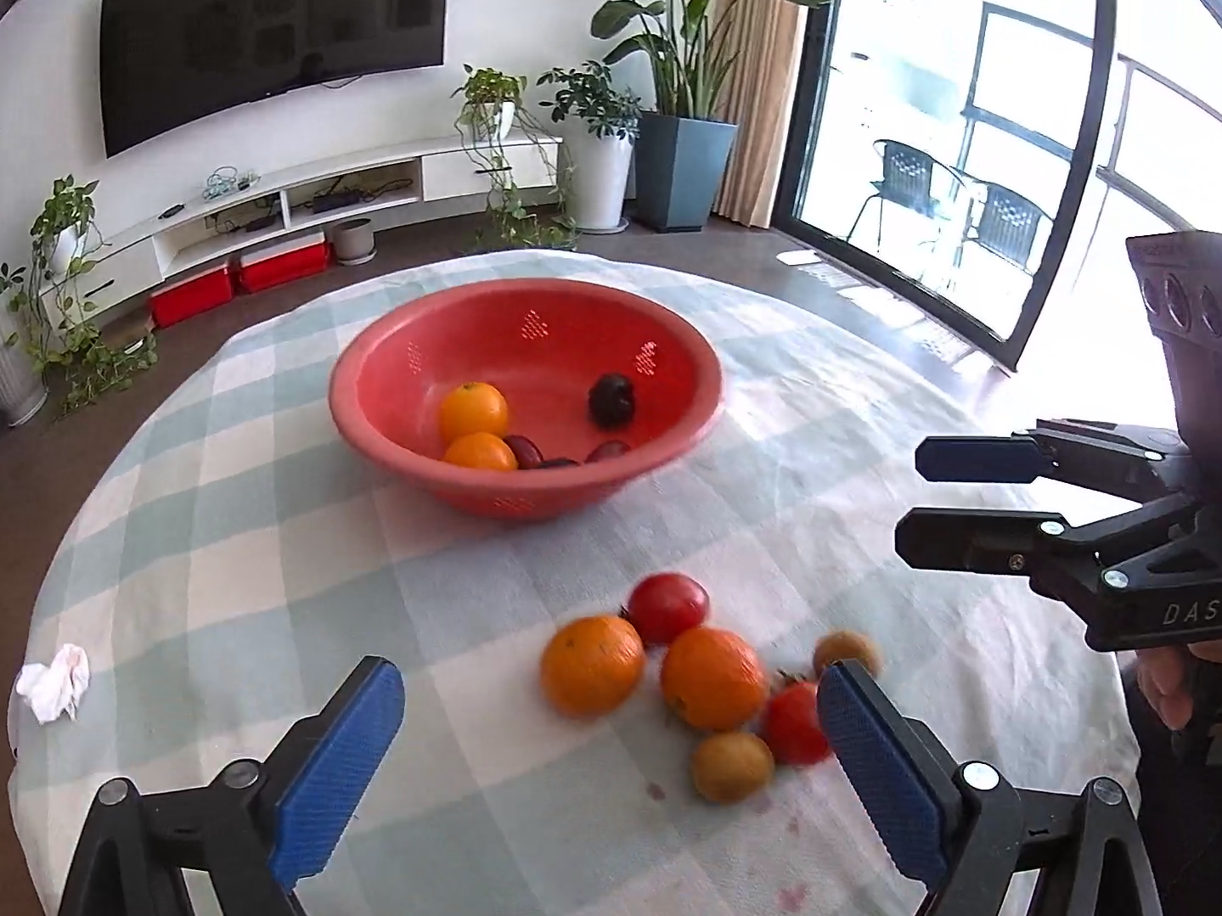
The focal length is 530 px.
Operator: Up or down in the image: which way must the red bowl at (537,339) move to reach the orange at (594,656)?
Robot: down
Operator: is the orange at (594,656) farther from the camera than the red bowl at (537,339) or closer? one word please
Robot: closer
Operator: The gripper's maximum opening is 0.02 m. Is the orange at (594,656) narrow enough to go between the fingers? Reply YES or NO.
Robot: NO
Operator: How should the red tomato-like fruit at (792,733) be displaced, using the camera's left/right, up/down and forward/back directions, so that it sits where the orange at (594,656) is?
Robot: 0.069 m left / 0.029 m up / 0.007 m forward
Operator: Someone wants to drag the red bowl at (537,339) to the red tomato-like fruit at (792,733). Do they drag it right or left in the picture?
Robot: right
